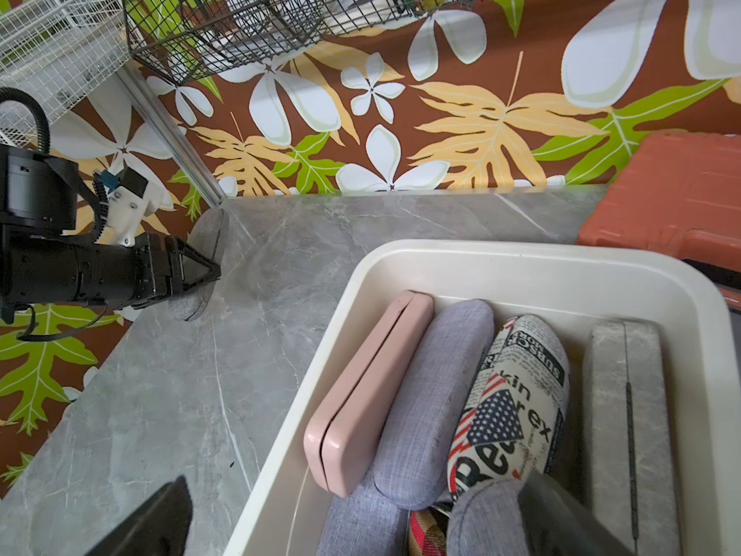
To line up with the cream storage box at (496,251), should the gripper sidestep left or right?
right
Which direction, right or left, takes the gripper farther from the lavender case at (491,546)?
left
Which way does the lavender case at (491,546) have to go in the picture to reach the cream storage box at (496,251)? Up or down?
up
